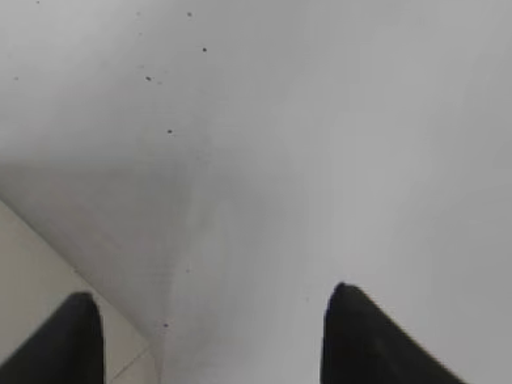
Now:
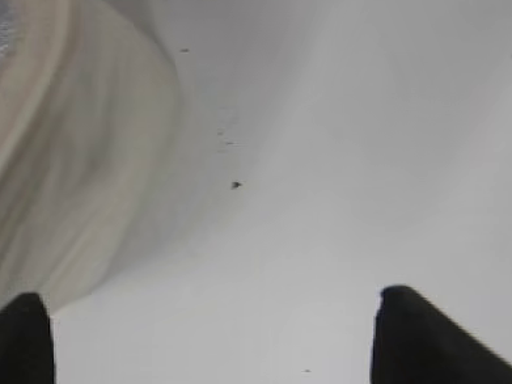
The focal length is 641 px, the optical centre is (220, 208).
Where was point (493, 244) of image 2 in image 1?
out of view
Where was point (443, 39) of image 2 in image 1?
out of view
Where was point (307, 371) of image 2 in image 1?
out of view
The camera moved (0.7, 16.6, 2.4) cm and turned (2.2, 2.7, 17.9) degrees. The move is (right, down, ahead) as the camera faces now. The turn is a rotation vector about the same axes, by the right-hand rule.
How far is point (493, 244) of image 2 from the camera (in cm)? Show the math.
Same point in image 1: out of view, so can't triangulate
Depth ~ 28.7 cm
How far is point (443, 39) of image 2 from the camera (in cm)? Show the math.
Same point in image 1: out of view, so can't triangulate
Depth ~ 28.3 cm
